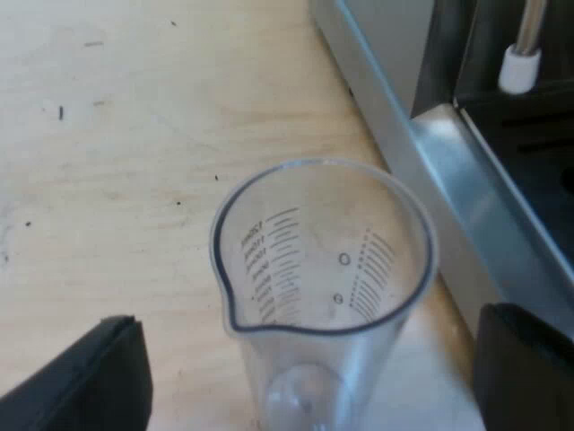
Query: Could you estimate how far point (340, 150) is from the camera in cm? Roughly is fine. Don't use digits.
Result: thirty centimetres
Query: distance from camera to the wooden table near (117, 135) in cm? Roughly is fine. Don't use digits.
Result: thirty-one centimetres
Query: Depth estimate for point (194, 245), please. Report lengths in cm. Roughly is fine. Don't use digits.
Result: twenty-six centimetres
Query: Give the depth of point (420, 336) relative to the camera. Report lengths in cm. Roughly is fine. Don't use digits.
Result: twenty-four centimetres
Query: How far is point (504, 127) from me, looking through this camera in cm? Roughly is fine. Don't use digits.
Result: twenty-three centimetres
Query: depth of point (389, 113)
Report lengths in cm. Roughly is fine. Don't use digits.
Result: twenty-six centimetres
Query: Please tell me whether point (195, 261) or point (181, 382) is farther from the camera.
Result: point (195, 261)
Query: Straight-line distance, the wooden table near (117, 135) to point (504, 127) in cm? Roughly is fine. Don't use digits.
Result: twenty centimetres
